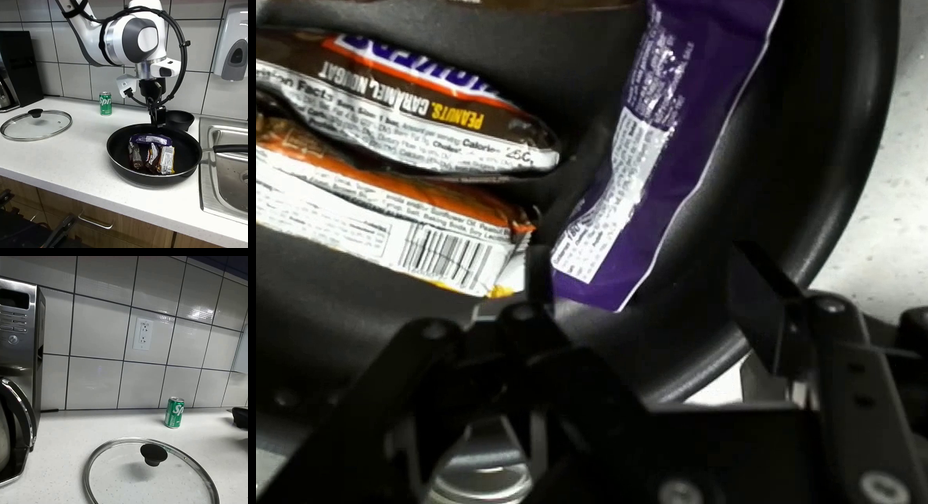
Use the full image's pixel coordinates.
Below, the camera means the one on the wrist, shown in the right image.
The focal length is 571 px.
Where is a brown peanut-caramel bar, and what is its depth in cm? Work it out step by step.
Location: (398, 108)
Edge pixels: (374, 153), (408, 52)
Size in the image = √((408 - 374)² + (153 - 52)²) = 107 px
True size ≈ 3.7 cm
Depth = focal length × true size / size in the image = 571 × 3.7 / 107 = 19.7 cm
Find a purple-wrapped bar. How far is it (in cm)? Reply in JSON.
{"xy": [695, 98], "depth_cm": 17.9}
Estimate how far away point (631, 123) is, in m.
0.19
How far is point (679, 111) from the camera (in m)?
0.18
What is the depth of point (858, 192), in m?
0.17
